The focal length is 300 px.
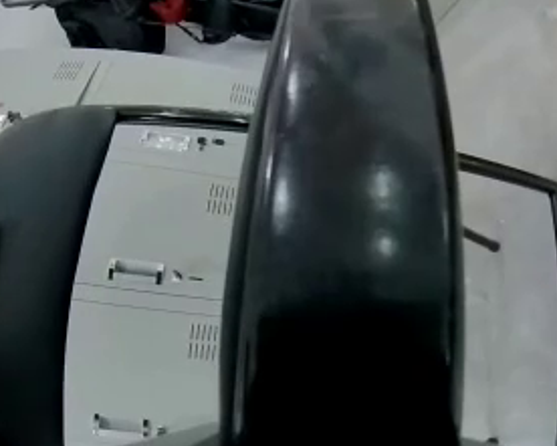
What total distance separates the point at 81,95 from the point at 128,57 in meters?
0.156

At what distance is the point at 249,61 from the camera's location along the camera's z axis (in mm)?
1316

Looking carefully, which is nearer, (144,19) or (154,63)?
(154,63)

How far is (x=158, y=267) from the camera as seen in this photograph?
572 millimetres

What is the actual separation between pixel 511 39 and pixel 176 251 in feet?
3.254

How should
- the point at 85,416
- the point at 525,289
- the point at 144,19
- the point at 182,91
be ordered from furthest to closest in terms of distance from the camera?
the point at 144,19 → the point at 182,91 → the point at 525,289 → the point at 85,416

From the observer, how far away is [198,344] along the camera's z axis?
0.538 metres

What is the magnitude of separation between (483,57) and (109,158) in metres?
1.006

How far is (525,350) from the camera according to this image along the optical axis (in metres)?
0.503

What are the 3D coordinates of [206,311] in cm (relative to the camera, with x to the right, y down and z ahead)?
(-14.0, 16.6, 56.3)

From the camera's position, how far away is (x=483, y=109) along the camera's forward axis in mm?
723

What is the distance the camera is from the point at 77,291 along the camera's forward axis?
51.7 cm

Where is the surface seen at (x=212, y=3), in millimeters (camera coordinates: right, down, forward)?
(-265, -853, 1088)

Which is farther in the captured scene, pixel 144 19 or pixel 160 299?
pixel 144 19

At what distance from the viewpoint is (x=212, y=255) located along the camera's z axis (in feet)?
1.989

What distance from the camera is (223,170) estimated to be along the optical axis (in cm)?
67.7

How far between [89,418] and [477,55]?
1.302m

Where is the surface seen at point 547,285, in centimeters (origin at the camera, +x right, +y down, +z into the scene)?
(58.3, 11.5, 50.4)

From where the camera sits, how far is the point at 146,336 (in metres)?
0.521

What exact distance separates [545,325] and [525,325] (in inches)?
1.87

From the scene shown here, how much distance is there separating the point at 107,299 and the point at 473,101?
102.8cm

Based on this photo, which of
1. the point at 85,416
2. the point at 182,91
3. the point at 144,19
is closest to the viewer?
the point at 85,416

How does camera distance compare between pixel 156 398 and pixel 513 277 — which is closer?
pixel 156 398
